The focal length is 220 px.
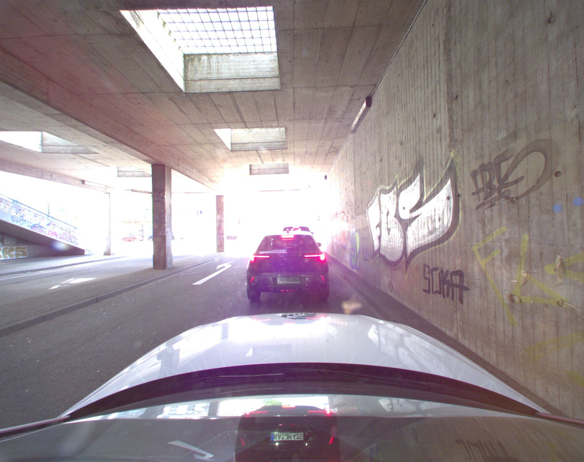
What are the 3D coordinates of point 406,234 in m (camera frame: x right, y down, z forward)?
(2.04, 0.10, 4.04)

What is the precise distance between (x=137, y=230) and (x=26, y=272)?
45.0 metres

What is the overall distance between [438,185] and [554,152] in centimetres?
136

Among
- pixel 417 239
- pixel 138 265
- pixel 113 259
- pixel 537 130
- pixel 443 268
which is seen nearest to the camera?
pixel 537 130

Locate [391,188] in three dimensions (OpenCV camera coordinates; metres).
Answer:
(1.99, -0.84, 4.54)

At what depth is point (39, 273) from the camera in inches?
356

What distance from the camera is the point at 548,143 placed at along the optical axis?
175 cm

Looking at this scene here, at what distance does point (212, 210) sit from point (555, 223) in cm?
5071

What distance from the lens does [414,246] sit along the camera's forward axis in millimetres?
3755

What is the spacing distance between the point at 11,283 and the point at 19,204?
26.1 ft

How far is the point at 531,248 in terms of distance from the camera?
1907 millimetres

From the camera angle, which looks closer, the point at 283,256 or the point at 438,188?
the point at 438,188

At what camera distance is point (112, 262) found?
12615 mm

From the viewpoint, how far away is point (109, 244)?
15587mm

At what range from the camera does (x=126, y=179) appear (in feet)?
43.8

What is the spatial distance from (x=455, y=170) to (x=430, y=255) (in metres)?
1.24

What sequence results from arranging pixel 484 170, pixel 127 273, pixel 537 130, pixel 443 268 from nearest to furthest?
pixel 537 130 < pixel 484 170 < pixel 443 268 < pixel 127 273

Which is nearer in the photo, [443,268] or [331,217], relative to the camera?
[443,268]

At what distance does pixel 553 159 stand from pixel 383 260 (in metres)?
3.59

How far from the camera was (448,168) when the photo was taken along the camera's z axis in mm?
2855

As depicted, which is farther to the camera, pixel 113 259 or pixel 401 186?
pixel 113 259

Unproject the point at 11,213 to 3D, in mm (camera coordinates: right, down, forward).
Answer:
(-15050, -851, 11549)

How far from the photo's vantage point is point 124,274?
7446mm
